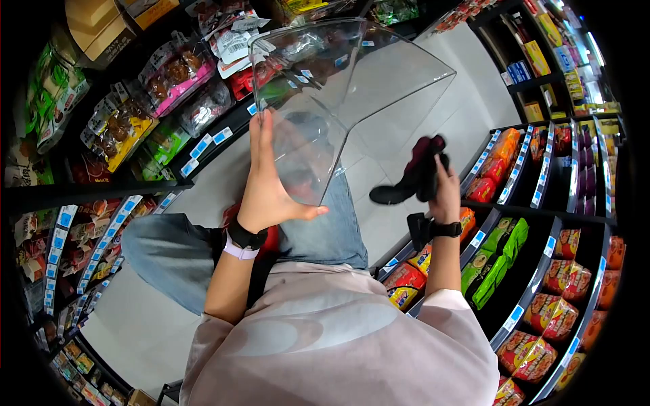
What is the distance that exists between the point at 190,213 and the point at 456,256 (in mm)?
987

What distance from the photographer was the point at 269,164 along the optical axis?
0.832 ft

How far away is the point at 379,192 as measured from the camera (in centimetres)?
40.1

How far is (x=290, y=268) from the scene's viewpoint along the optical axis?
0.366 m

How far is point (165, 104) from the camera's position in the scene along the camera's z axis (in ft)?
1.198

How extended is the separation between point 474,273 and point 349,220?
57.1 centimetres

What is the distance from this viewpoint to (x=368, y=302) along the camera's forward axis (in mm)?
225

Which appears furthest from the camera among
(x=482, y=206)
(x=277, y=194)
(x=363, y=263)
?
(x=482, y=206)

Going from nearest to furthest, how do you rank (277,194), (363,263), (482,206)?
(277,194) < (363,263) < (482,206)

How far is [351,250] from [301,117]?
30.9 cm

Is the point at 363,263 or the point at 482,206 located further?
the point at 482,206

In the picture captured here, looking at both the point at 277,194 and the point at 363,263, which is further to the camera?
the point at 363,263

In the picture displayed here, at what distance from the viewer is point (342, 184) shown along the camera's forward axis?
0.445 metres

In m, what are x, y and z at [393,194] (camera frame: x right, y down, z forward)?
(0.158, 0.005, 0.390)

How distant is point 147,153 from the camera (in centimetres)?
57.9

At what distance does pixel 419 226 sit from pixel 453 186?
0.094 metres

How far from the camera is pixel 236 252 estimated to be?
268 millimetres

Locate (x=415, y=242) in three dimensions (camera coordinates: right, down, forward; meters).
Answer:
(0.187, 0.094, 0.341)

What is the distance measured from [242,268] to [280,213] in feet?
0.364

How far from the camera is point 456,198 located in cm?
29.5

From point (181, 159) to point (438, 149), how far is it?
0.858 m

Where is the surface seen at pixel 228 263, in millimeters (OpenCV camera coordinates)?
(-126, 105, 273)
